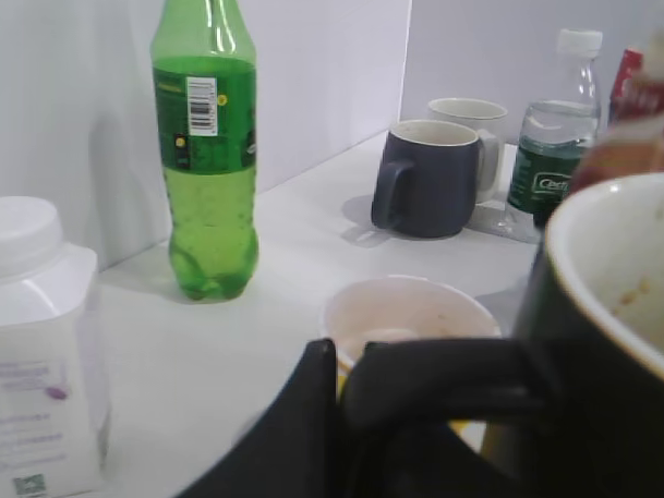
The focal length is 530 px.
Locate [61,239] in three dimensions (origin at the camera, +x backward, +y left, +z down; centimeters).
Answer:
(-21.4, 10.6, -0.4)

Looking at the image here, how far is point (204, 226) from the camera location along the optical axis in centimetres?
34.3

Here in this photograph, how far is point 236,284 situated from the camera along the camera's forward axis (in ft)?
1.208

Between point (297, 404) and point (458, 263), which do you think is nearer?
point (297, 404)

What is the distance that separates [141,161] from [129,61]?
7.1 cm

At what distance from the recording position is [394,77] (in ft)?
2.516

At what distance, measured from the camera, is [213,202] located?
33.5 centimetres

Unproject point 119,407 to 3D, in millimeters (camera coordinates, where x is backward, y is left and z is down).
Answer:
(-279, 108, 80)

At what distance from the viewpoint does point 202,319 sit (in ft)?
1.142

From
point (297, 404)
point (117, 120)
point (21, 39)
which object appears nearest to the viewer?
point (297, 404)

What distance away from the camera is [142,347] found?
0.321 m

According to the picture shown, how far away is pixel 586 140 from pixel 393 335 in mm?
281

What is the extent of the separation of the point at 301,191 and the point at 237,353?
0.268 meters

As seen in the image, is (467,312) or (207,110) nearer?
(467,312)

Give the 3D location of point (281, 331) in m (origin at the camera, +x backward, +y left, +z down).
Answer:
(-0.341, 0.032, 0.052)

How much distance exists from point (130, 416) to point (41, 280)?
0.336 ft

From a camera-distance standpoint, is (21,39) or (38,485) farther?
(21,39)

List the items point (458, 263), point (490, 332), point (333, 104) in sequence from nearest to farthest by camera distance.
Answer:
point (490, 332), point (458, 263), point (333, 104)

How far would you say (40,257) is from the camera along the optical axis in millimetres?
201

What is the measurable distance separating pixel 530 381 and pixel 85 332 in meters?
0.184

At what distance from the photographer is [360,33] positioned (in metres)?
0.650

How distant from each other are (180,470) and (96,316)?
8.0 centimetres

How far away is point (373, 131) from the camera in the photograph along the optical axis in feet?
2.465
